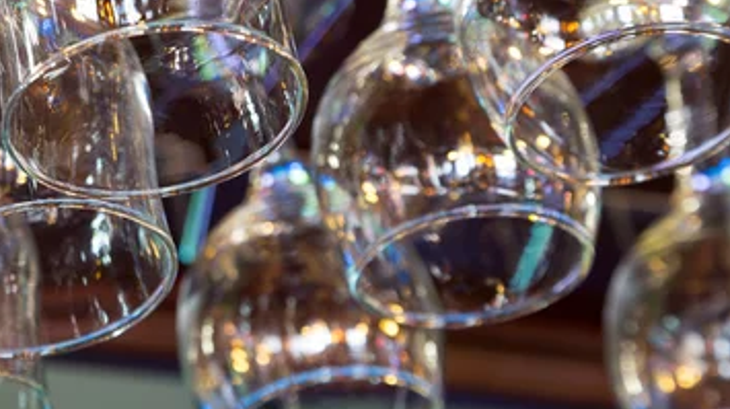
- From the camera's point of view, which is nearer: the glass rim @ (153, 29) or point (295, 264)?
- The glass rim @ (153, 29).
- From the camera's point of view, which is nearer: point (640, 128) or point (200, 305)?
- Point (640, 128).
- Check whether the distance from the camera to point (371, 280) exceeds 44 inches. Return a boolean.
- False
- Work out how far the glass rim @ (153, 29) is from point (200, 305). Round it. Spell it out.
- Nine inches.
